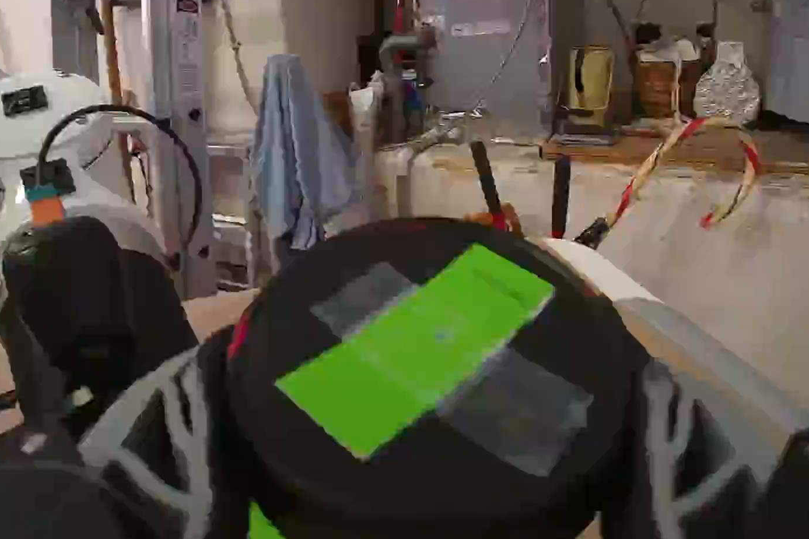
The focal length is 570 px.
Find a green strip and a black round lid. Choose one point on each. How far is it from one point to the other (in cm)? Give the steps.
Green strip: pixel (365, 390), depth ≈ 8.8 cm
Black round lid: pixel (432, 381), depth ≈ 8.9 cm
Offset across the image ≈ 1.1 cm
Depth offset = 8.9 - 8.8 = 0.1 cm
Total distance = sqrt(offset across the image^2 + depth offset^2) = sqrt(1.1^2 + 0.1^2) = 1.1 cm
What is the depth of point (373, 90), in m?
1.50
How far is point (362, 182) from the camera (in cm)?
147.8
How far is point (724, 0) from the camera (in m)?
1.45
